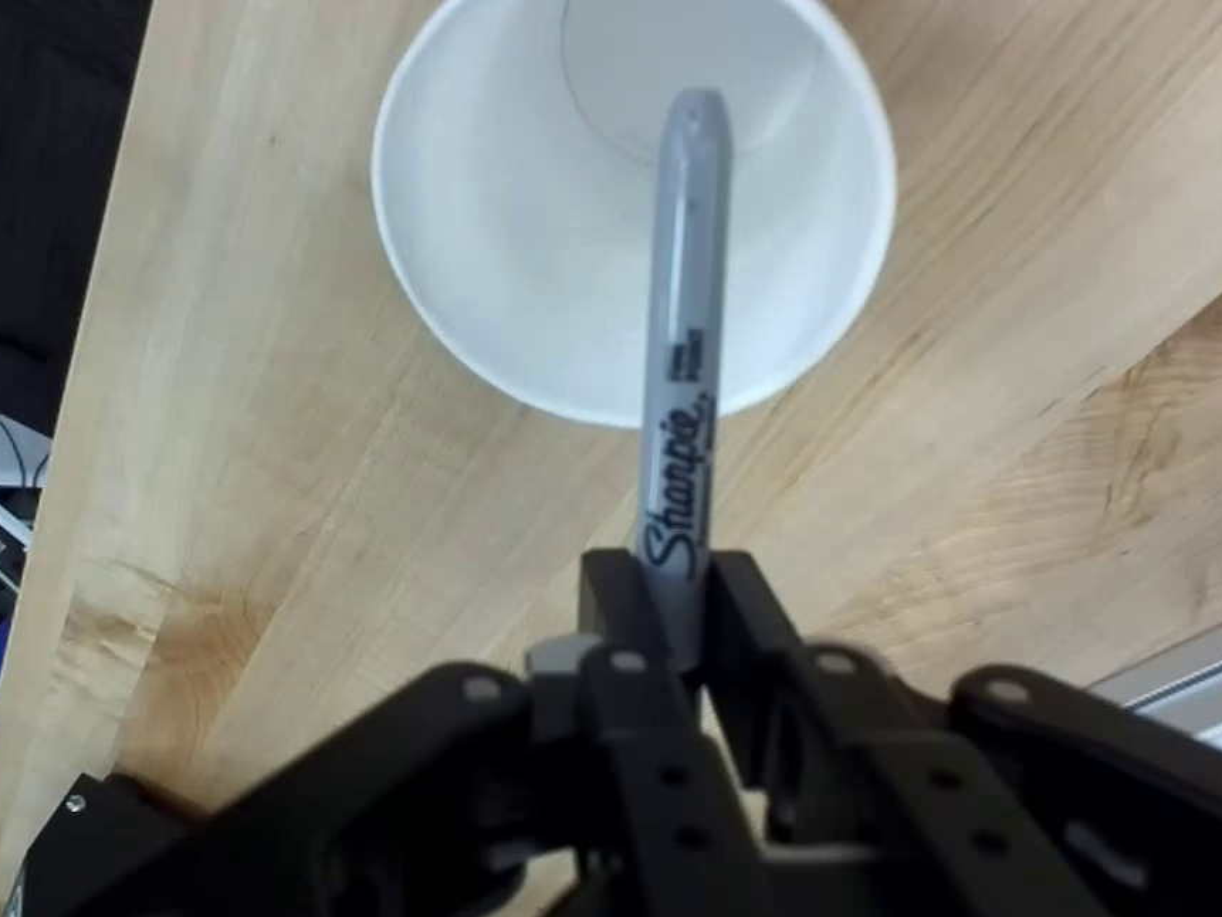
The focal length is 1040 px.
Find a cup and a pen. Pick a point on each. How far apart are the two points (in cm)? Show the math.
Cup: pixel (525, 307), depth ≈ 21.4 cm
Pen: pixel (696, 136), depth ≈ 15.3 cm
Gap across the image ≈ 2.6 cm
Depth gap = 21.4 - 15.3 = 6.1 cm
Distance = √(gap across the image² + depth gap²) = √(2.6² + 6.1²) = 6.6 cm
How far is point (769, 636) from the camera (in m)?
0.14
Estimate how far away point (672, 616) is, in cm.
16.3
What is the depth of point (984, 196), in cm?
26.5
